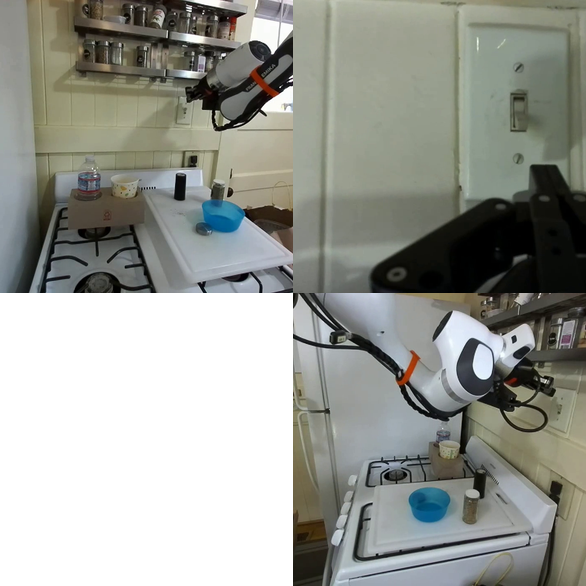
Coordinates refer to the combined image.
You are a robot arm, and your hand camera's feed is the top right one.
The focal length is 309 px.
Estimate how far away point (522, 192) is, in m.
0.19
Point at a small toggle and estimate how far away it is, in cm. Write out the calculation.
Position in the image: (521, 119)
Opposite edges: (519, 92), (519, 131)
Span in the image = 131 − 92 = 39 px
Actual span ≈ 2.6 cm
Depth = focal length × actual span ÷ span in the image = 309 × 2.6 ÷ 39 = 20.6 cm
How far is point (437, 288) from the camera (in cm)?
8.7
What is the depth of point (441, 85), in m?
0.20
